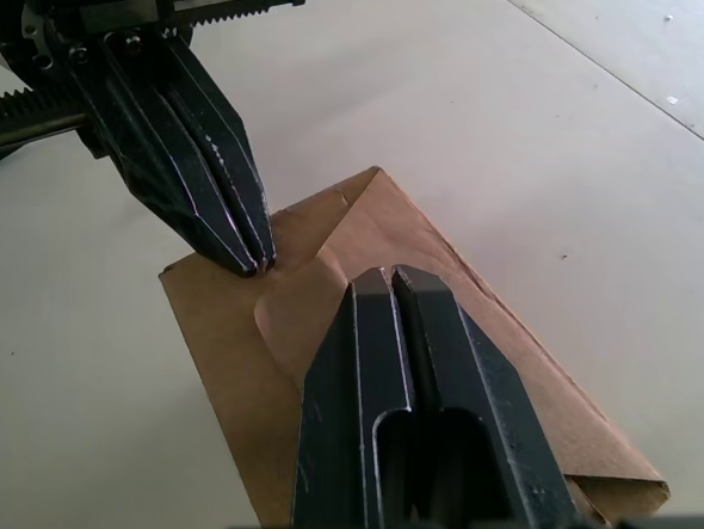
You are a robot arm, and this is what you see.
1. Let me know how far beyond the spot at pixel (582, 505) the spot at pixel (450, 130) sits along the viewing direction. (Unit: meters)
The extra depth of the spot at pixel (450, 130) over the spot at pixel (582, 505) is 0.140 meters.
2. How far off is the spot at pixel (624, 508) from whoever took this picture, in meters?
The photo places the spot at pixel (624, 508) at a depth of 0.081 meters.
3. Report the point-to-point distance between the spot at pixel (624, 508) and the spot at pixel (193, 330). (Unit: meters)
Going straight from the spot at pixel (624, 508) to the spot at pixel (193, 330) covers 0.097 meters.
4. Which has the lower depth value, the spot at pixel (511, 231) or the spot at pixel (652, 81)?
Of the spot at pixel (511, 231) and the spot at pixel (652, 81), the one in front from the camera's view is the spot at pixel (511, 231).
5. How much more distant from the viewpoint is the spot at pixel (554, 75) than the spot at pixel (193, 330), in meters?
The distance from the camera to the spot at pixel (554, 75) exceeds that to the spot at pixel (193, 330) by 0.124 meters.
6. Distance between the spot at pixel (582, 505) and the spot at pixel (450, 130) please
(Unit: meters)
The real-world distance between the spot at pixel (582, 505) and the spot at pixel (450, 130) is approximately 0.176 meters.
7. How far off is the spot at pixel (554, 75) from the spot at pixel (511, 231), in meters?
The real-world distance between the spot at pixel (511, 231) and the spot at pixel (554, 75) is approximately 0.102 meters.
